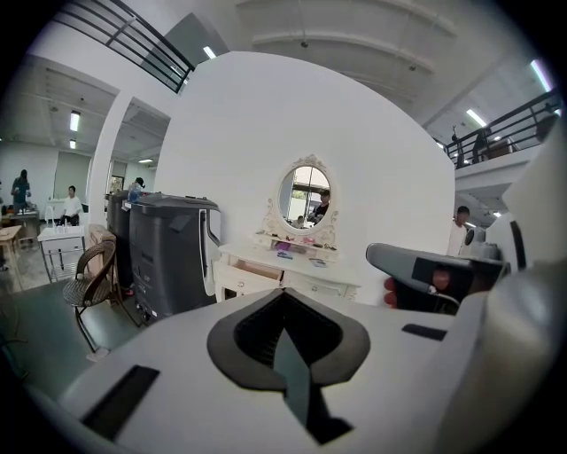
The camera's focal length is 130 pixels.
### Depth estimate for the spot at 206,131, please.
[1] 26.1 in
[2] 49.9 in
2

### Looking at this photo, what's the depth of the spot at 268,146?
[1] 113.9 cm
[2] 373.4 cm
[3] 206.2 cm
1

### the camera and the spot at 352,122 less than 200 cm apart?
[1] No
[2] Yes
2

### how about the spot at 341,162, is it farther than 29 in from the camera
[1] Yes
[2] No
1

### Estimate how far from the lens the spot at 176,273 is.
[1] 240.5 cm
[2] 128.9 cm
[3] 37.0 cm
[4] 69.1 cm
4

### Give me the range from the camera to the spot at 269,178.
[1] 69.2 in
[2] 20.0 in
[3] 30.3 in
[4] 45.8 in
4

